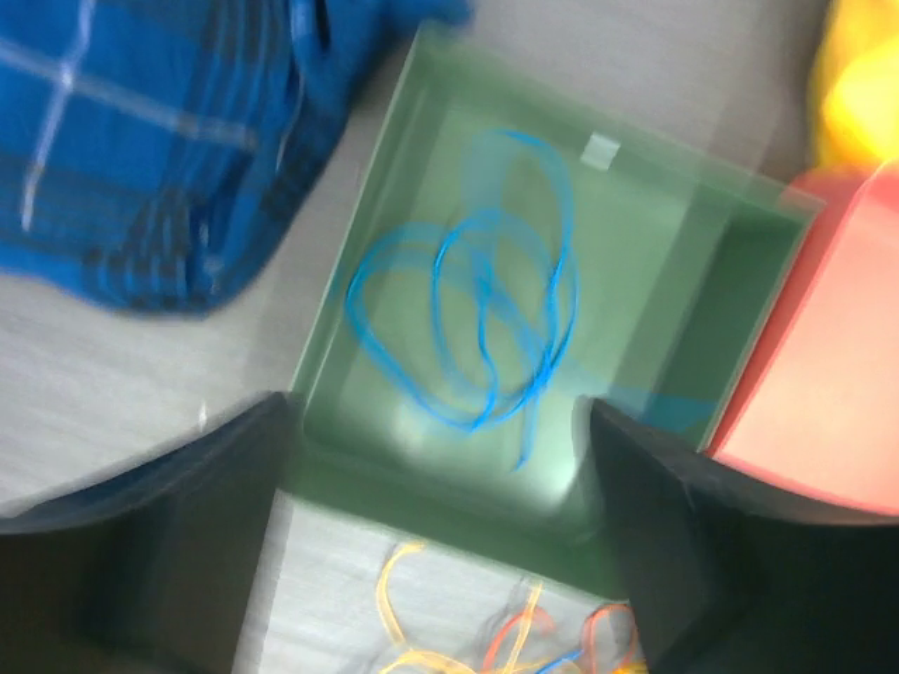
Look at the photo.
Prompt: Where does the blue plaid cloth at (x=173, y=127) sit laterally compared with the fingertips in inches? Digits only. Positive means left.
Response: 4.7

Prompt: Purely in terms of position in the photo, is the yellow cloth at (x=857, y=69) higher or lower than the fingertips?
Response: higher

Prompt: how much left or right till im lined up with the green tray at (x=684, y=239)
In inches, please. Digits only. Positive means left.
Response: -5.1

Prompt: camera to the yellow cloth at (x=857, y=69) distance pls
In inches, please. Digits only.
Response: 9.5

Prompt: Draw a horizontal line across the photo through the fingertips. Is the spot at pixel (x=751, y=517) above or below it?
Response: below

